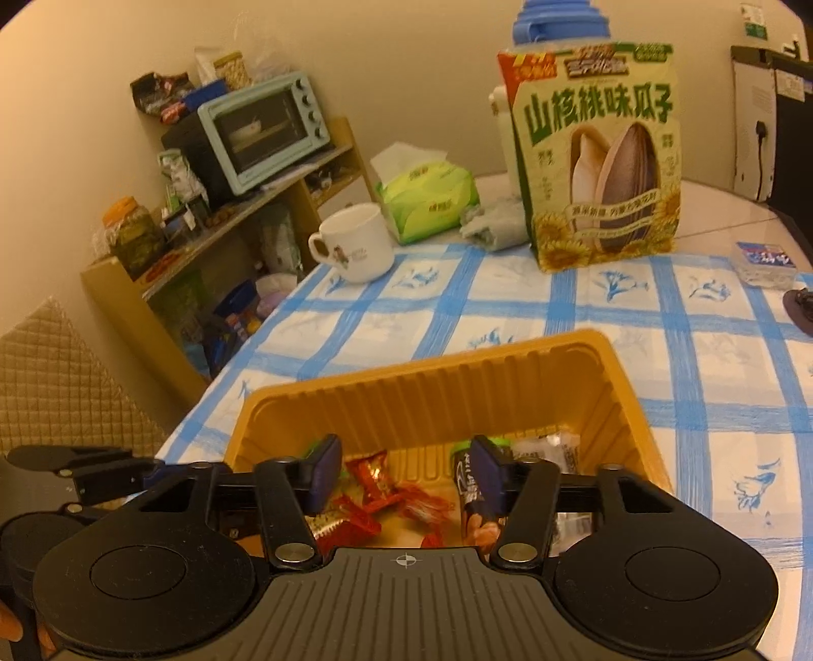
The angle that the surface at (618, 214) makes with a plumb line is 0 degrees.
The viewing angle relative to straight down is 52 degrees.
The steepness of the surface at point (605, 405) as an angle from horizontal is 76 degrees.
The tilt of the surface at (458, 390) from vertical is 16 degrees.
